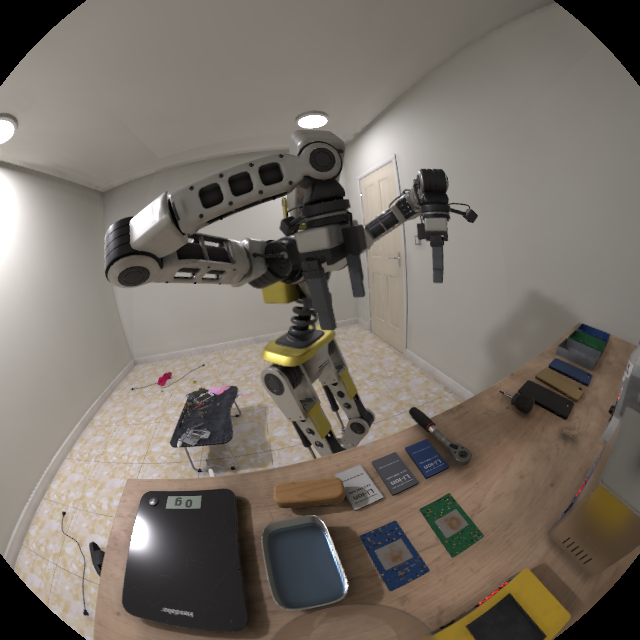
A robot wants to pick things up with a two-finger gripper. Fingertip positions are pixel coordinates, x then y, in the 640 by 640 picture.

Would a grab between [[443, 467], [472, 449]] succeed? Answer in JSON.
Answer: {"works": false, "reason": "off_balance"}

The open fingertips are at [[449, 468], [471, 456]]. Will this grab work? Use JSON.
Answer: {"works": false, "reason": "off_balance"}

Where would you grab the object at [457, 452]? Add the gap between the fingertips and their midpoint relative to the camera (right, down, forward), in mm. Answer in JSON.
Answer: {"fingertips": [[428, 446], [449, 435]], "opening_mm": 46, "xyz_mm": [203, 205, 335]}

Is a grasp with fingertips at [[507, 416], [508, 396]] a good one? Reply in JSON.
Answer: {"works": false, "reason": "slips"}

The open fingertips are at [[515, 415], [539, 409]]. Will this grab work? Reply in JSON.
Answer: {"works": true}

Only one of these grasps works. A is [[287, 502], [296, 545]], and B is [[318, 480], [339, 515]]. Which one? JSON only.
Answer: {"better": "B", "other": "finger_hits_object"}

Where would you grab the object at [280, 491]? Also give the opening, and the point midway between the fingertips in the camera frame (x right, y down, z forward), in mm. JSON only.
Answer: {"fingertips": [[306, 478], [314, 522]], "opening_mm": 78, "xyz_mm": [-14, 248, 266]}

